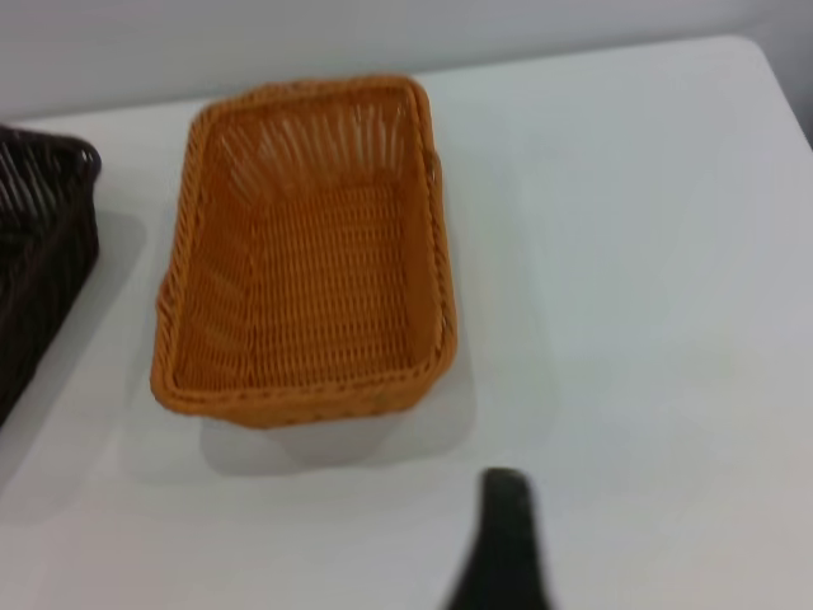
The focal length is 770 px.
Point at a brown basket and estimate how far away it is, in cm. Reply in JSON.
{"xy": [306, 301], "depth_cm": 60.3}
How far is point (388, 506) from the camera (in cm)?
50.2
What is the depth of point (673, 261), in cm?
58.9
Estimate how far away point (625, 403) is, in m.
0.524
